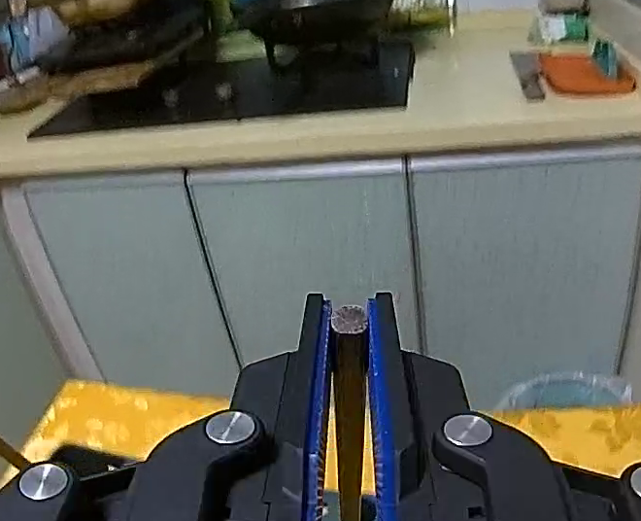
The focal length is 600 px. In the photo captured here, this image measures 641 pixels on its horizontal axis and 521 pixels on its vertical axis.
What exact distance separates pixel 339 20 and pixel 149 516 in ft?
3.308

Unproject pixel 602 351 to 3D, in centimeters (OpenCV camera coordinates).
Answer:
(52.6, 18.6, 103.7)

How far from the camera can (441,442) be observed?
8.0cm

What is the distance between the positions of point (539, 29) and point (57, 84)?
100.6 centimetres

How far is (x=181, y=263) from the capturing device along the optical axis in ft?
3.519

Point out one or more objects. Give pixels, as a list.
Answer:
- dark chopstick (351, 434)

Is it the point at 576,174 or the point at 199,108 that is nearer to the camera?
the point at 576,174

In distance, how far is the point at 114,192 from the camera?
1012 millimetres

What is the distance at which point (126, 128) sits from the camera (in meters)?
1.018

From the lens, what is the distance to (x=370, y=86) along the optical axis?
1008 millimetres

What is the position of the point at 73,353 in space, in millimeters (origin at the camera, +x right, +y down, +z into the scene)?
(-571, 229, 1301)

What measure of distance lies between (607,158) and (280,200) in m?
0.519

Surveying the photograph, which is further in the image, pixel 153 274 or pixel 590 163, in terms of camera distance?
pixel 153 274

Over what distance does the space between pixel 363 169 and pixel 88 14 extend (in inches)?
24.42

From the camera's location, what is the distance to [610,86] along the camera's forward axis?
82.3 centimetres

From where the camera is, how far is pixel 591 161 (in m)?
0.829

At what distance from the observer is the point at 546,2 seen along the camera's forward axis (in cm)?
110.1

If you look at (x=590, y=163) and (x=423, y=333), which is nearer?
(x=590, y=163)
